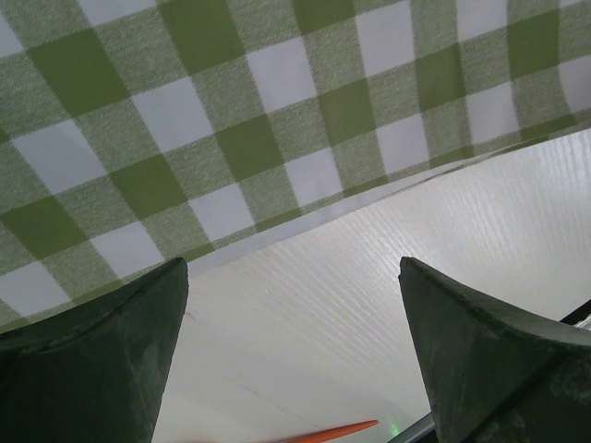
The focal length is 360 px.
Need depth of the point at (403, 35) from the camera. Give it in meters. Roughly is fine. Its depth is about 0.16 m.
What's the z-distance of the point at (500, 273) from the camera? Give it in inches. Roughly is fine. Approximately 10 in.
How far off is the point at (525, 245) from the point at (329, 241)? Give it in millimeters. 152 mm
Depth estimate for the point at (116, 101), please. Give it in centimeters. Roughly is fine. It's about 14 cm away.
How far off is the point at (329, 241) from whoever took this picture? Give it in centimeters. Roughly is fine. Its depth is about 20 cm.
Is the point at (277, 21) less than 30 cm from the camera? Yes
